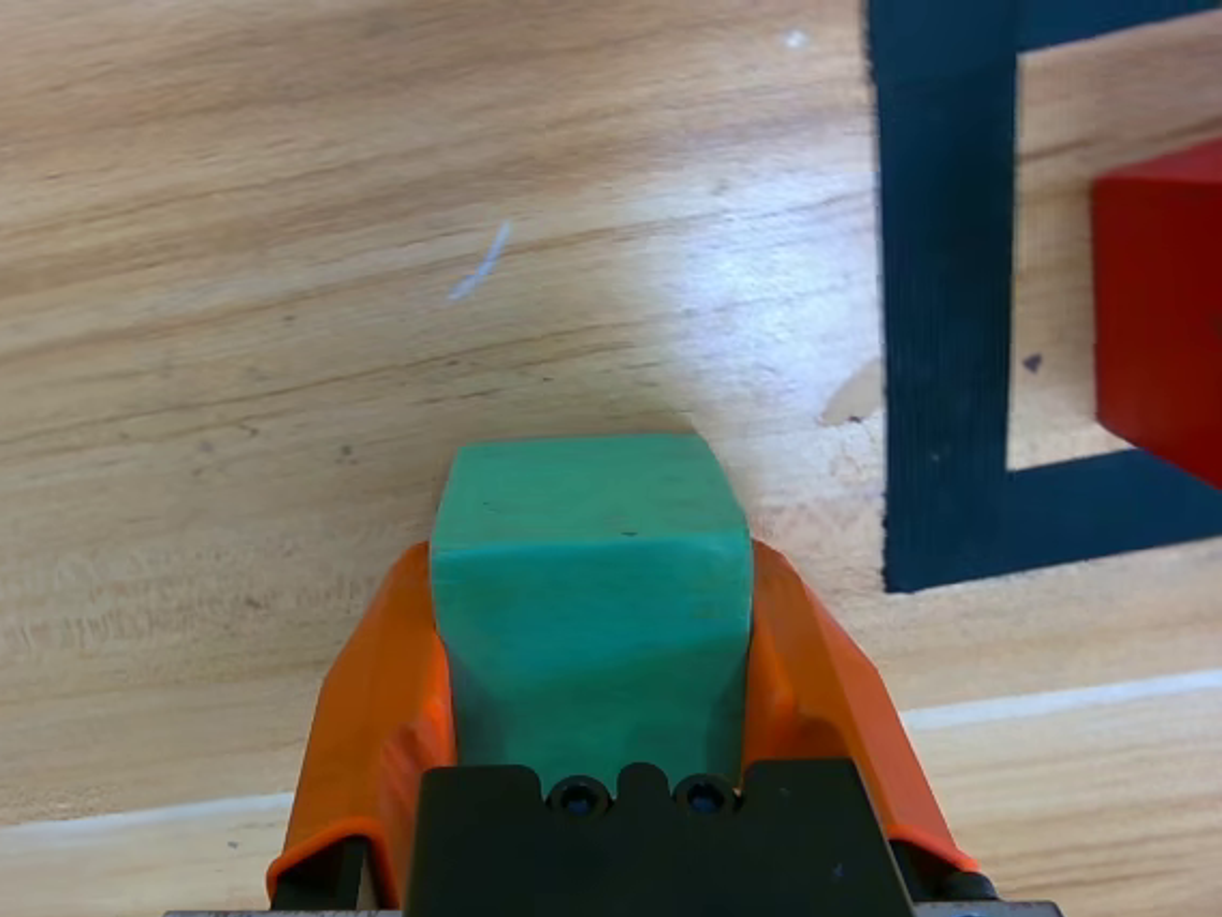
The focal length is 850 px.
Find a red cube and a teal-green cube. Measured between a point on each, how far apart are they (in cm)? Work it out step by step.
Red cube: pixel (1158, 209), depth ≈ 10.9 cm
Teal-green cube: pixel (589, 557), depth ≈ 10.5 cm
Offset in the image plane ≈ 8.7 cm
Depth offset = 10.9 - 10.5 = 0.4 cm
Total distance = sqrt(offset in the image plane^2 + depth offset^2) = sqrt(8.7^2 + 0.4^2) = 8.7 cm
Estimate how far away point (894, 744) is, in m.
0.10
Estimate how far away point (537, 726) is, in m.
0.12
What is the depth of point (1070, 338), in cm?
13.1
